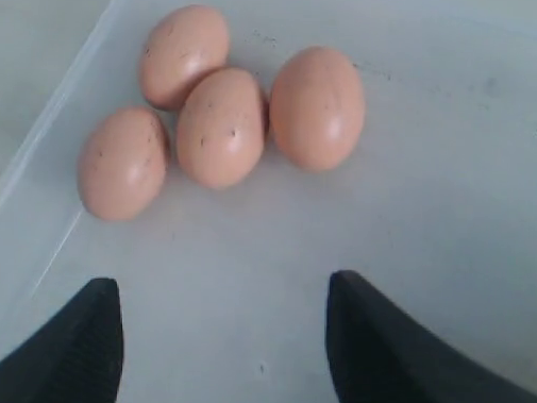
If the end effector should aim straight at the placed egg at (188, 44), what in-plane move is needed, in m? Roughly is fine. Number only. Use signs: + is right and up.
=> [-0.01, +0.04]
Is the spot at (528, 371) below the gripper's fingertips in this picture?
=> yes
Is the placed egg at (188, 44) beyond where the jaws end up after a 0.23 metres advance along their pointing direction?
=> no
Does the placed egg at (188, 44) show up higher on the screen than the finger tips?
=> yes
